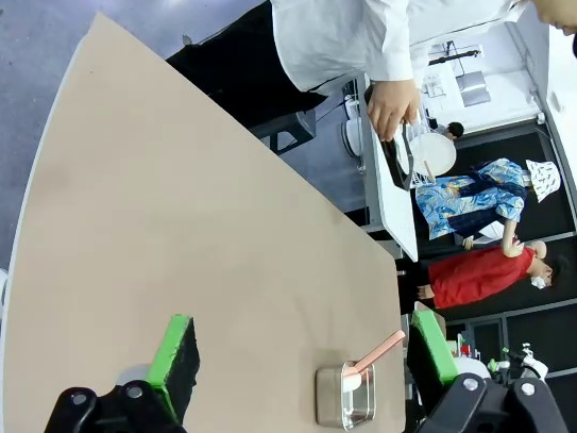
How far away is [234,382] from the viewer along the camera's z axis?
456 millimetres

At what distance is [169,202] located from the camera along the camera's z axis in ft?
1.393

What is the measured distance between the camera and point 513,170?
6.215ft

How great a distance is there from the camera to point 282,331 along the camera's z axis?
1.909 ft

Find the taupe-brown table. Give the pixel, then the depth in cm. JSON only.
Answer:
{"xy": [172, 221], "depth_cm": 42.3}

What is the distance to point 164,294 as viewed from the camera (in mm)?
390

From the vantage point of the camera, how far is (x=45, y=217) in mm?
284

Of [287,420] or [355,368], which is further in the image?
[355,368]

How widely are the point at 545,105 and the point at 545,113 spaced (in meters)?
0.102

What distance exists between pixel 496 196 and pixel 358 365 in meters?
1.632

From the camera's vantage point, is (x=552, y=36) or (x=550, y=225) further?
(x=550, y=225)

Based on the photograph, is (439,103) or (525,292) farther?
(439,103)

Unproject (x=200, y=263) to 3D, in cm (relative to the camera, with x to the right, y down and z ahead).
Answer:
(-10.5, 5.6, 45.1)

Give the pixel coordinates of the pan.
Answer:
(343, 397)

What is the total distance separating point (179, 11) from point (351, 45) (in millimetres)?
1466

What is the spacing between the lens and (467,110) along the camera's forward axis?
15.386 ft

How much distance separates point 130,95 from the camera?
0.393m

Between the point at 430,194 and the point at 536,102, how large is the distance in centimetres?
350.1

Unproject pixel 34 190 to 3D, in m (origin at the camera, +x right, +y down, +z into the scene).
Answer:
(-0.215, -0.021, 0.278)
